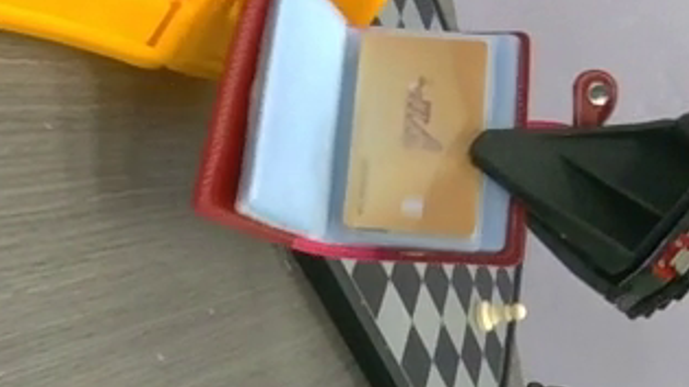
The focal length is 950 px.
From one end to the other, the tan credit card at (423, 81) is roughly 8.6 cm.
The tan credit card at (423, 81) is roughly 5.0 cm across.
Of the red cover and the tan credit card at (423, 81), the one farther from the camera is the tan credit card.
